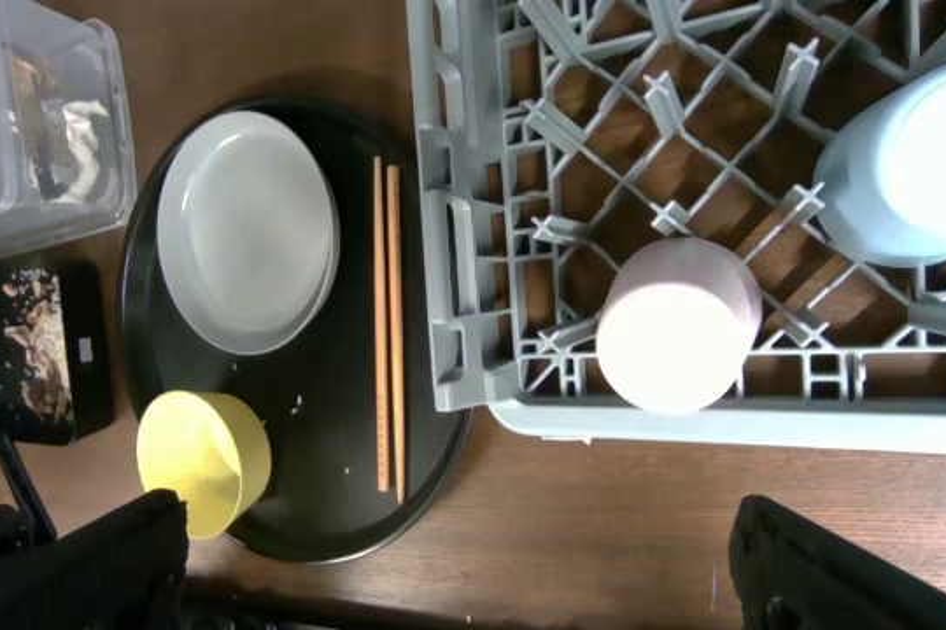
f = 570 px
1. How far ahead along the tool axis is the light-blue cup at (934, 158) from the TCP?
4.8 in
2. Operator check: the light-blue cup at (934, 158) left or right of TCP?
right
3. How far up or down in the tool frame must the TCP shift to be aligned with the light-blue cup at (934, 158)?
up: 1.6 in
